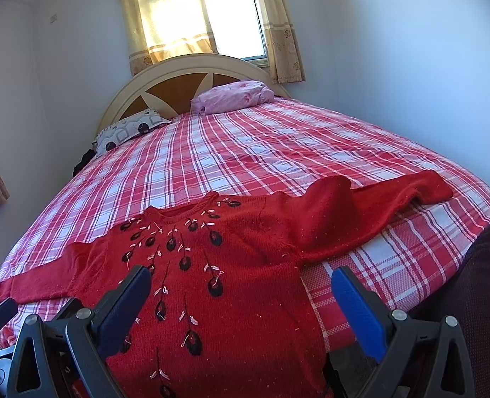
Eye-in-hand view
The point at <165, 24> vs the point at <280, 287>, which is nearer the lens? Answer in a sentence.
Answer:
Between the point at <165, 24> and the point at <280, 287>, the lens is nearest to the point at <280, 287>.
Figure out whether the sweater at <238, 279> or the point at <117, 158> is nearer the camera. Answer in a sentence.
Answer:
The point at <117, 158> and the sweater at <238, 279> differ in depth, and the closer of them is the sweater at <238, 279>.
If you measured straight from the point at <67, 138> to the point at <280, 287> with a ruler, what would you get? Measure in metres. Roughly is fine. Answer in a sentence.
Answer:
The Euclidean distance from the point at <67, 138> to the point at <280, 287> measures 2.3 metres.
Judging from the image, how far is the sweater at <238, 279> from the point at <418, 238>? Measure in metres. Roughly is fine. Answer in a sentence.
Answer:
The distance separating the sweater at <238, 279> and the point at <418, 238> is roughly 0.3 metres.
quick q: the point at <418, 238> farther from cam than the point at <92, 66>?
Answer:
No.
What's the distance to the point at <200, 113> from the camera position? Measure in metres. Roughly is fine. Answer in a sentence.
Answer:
From the lens, the point at <200, 113> is about 1.5 metres away.
